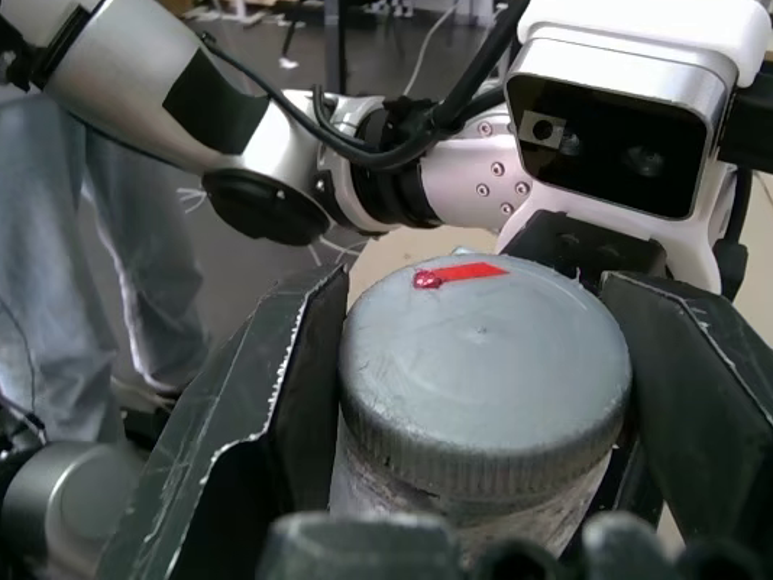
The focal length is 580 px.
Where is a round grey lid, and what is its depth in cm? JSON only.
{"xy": [487, 384], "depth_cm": 7.8}
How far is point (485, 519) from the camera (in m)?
0.073
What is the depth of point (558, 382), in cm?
7.9
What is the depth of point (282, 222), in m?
0.295
